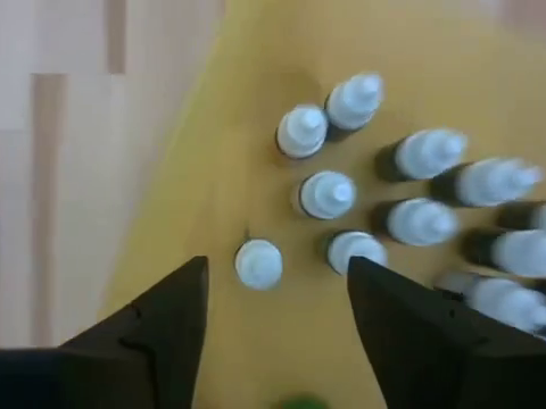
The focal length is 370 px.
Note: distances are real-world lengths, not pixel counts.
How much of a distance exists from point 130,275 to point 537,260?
0.161m

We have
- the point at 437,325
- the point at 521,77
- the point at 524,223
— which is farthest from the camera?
the point at 521,77

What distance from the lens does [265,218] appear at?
17.0 centimetres

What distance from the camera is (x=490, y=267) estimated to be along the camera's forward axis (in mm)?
164

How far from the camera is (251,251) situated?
0.137 m

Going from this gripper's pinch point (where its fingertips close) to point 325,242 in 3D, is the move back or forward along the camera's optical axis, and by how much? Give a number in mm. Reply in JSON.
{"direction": "forward", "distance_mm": 62}

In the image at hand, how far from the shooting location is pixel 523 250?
0.142 metres

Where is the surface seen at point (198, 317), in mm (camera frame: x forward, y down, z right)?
(88, 27, -18)

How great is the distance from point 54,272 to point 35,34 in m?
0.111

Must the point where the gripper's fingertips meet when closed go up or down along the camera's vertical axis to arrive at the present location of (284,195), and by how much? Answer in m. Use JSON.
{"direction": "up", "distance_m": 0.023}

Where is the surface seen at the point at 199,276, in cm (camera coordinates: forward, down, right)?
(9.0, 1.8, -1.8)

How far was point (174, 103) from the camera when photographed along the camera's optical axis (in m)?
0.167

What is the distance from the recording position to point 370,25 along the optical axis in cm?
17.7

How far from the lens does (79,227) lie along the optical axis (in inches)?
6.37

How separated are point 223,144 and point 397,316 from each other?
113 millimetres

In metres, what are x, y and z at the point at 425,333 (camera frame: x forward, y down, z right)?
(0.071, 0.024, 0.028)

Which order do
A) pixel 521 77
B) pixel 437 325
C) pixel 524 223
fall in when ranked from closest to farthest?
1. pixel 437 325
2. pixel 524 223
3. pixel 521 77

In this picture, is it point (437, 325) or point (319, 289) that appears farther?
point (319, 289)

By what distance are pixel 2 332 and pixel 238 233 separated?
11.7cm

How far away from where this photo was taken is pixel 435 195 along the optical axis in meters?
0.174

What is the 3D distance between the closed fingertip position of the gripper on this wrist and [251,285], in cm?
3.1

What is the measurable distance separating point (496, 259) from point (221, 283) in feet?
0.374

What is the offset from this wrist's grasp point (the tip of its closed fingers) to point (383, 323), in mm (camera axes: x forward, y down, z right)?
(-23, 8, 23)

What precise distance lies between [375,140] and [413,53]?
0.045 m

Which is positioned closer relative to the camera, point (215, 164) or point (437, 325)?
point (437, 325)

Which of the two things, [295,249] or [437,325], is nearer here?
[437,325]

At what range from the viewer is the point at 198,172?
167mm
